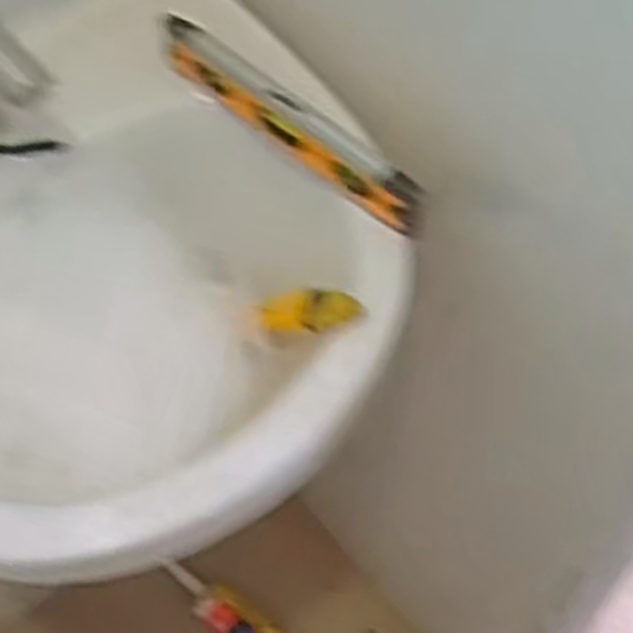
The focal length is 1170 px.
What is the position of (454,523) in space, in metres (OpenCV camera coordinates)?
(0.130, 0.196, 1.100)

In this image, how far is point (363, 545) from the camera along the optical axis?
137.3 centimetres

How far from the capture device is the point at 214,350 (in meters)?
0.708

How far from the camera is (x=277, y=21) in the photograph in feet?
2.673

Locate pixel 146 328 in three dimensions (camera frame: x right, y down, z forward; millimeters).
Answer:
(-102, 7, 696)

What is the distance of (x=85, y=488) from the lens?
663 millimetres

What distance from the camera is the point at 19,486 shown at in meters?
0.656

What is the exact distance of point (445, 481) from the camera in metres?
1.052

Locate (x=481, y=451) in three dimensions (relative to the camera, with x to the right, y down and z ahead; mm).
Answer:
(139, 114, 981)

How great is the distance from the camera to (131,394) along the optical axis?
68.1cm

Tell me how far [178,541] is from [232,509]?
35mm

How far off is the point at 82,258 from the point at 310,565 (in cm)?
82.2

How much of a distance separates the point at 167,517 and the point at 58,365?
0.407ft

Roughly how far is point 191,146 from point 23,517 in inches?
10.38

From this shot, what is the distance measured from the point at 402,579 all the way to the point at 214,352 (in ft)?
2.278

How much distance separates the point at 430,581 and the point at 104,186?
69.0 centimetres

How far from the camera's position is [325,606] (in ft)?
4.687

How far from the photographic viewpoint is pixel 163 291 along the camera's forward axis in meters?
0.701
